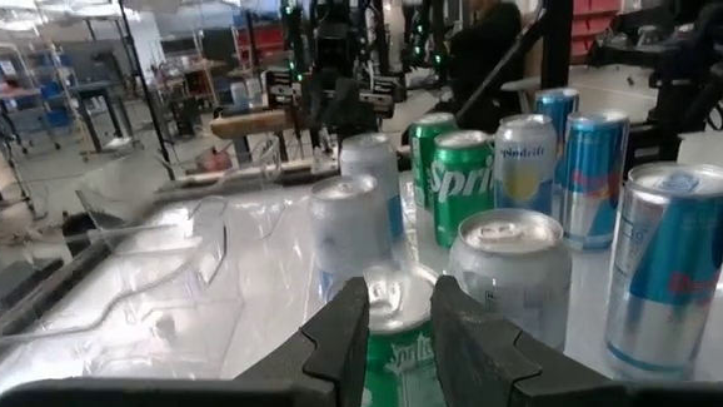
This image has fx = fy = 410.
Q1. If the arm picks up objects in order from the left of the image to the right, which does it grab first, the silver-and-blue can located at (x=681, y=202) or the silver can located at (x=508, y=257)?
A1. the silver can

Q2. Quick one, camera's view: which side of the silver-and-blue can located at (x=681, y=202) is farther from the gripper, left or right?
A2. right

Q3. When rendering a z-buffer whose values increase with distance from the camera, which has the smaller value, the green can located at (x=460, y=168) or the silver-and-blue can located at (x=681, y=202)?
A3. the silver-and-blue can

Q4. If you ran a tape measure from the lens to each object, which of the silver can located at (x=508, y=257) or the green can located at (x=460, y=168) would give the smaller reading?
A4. the silver can

